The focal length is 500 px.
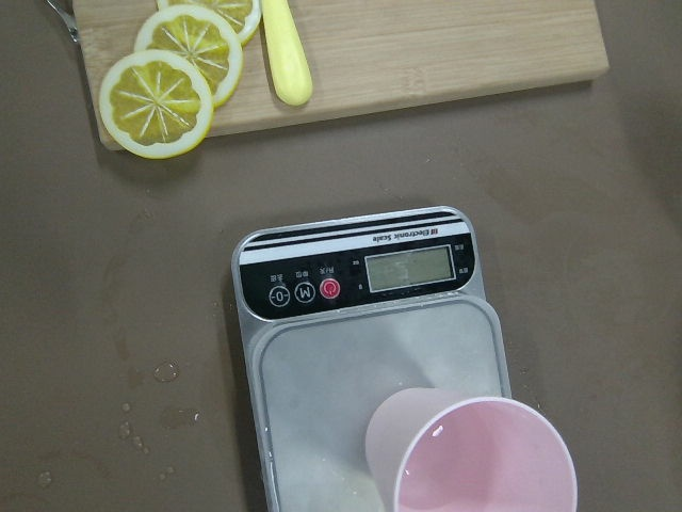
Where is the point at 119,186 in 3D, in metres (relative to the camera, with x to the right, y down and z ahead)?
(-0.127, -0.042, 0.285)

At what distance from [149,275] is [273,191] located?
0.286 feet

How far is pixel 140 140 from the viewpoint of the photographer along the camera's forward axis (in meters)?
0.269

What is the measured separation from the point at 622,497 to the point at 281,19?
1.248 ft

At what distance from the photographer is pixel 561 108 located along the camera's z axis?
0.347m

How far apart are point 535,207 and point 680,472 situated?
8.46 inches

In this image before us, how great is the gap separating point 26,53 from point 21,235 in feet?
0.338

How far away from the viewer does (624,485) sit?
1.111 ft

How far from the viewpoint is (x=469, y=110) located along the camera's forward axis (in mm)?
333

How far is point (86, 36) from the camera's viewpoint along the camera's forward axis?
0.885 ft

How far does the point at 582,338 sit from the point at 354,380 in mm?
174

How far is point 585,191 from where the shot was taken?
1.139 ft

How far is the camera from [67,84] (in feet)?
0.927

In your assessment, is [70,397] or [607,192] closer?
[70,397]

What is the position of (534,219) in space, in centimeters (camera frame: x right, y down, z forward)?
(13.1, -2.7, 33.8)

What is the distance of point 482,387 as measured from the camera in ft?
0.928

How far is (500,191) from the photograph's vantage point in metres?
0.334

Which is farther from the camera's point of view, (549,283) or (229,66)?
(549,283)

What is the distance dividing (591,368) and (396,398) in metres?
0.163

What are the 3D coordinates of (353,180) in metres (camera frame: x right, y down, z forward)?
(0.007, -0.049, 0.313)

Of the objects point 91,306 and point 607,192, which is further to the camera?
point 607,192
